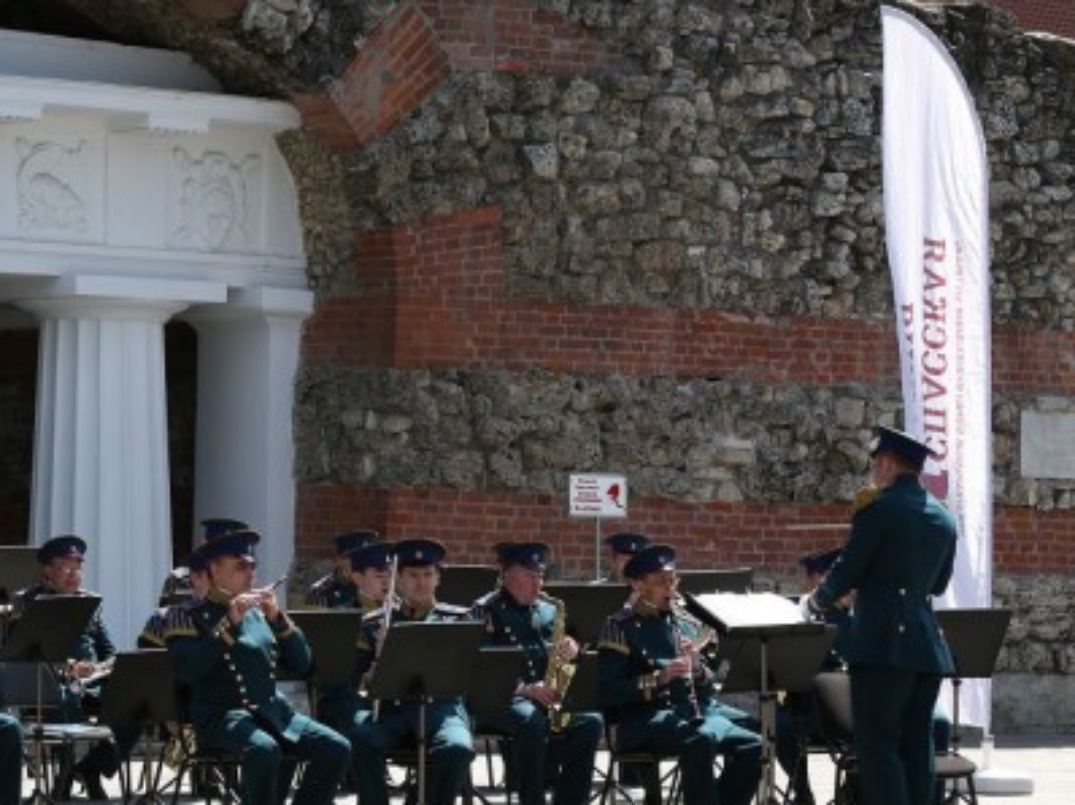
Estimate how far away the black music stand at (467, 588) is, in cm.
2196.9
